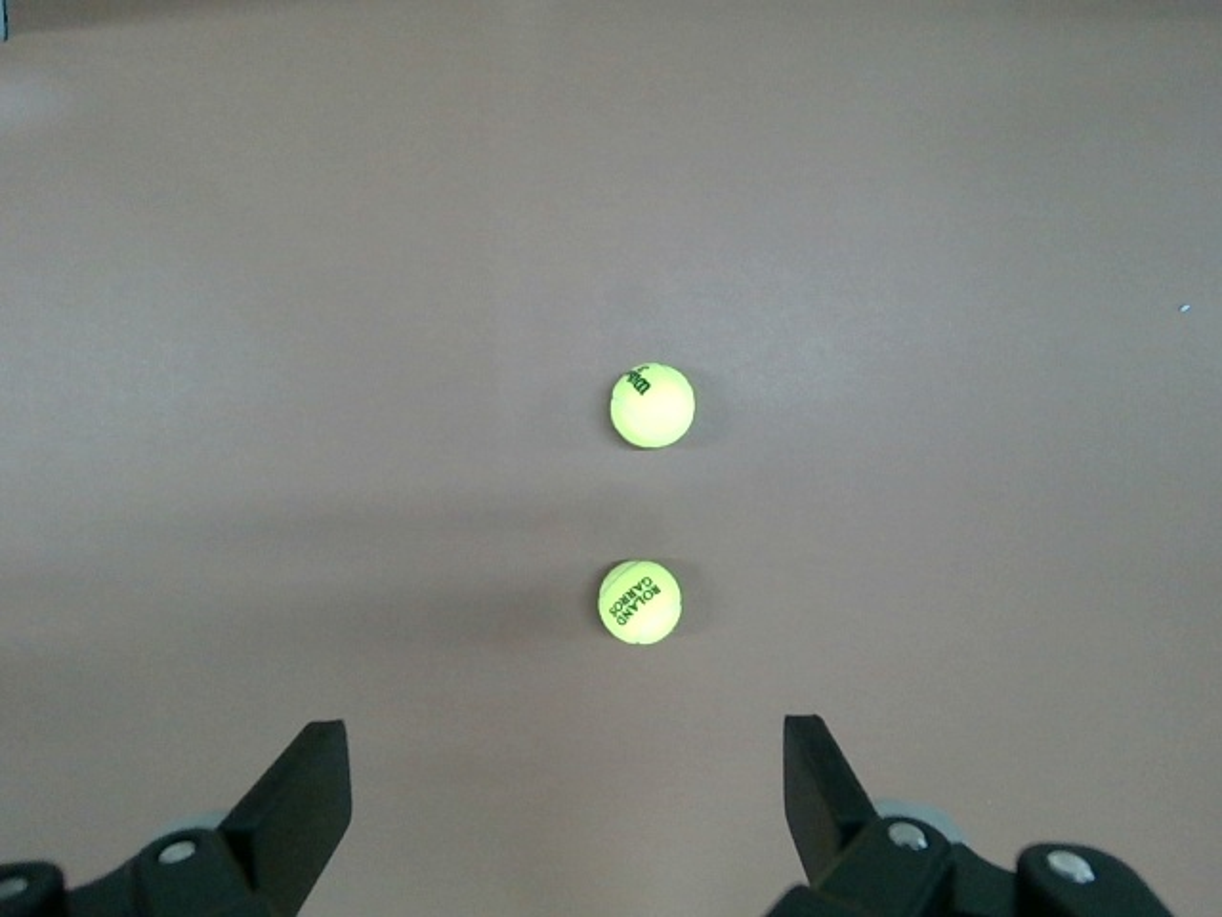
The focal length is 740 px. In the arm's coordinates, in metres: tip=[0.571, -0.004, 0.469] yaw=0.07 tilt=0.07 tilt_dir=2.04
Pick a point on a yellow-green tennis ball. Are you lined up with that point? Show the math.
Yellow-green tennis ball: pixel (652, 396)
Where the gripper would land: (613, 503)
Offset right in the picture ≈ 0.032 m
Offset up in the picture ≈ 0.089 m
Picture right, in the arm's axes = (cos(yaw), sin(yaw)) = (cos(0.07), sin(0.07)) = (0.998, 0.070)
Picture up, in the arm's axes = (-sin(yaw), cos(yaw)) = (-0.070, 0.998)
Move = offset right * picture right + offset up * picture up = 0.032 * (0.998, 0.070) + 0.089 * (-0.070, 0.998) = (0.026, 0.091) m
Goal = tip + move = (0.571, -0.004) + (0.026, 0.091) = (0.597, 0.087) m
Length of the move = sqrt(0.026^2 + 0.091^2) = 0.095 m
Lined up (within 0.02 m)? 0.095 >= 0.02, so no
